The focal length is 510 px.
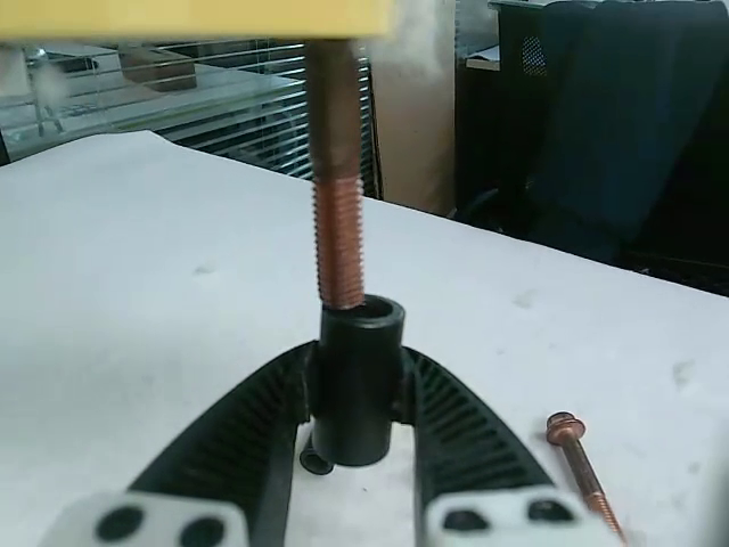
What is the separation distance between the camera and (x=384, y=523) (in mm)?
225

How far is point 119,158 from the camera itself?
620 millimetres

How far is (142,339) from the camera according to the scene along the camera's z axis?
33.0 cm

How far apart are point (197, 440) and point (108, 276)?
0.348 metres

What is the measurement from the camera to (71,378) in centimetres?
29.7

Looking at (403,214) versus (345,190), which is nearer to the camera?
(345,190)

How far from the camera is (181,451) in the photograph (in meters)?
0.088

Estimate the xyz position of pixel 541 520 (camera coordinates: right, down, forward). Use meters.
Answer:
(0.024, 0.036, 0.075)

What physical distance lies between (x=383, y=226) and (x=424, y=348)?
0.181 meters

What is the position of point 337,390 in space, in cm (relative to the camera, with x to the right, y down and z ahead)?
(-0.9, 2.7, 11.9)

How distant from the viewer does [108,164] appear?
23.77 inches

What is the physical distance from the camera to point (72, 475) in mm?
241

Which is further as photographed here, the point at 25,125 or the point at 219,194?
the point at 25,125

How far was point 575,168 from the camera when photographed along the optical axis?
18.13 inches

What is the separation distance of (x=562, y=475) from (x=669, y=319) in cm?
17.8

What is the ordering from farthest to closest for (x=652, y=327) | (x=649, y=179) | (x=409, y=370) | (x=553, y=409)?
(x=649, y=179) > (x=652, y=327) > (x=553, y=409) > (x=409, y=370)

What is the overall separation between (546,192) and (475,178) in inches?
42.99

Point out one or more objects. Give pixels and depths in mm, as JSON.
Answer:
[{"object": "black sleeve", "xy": [355, 382], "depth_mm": 117}]
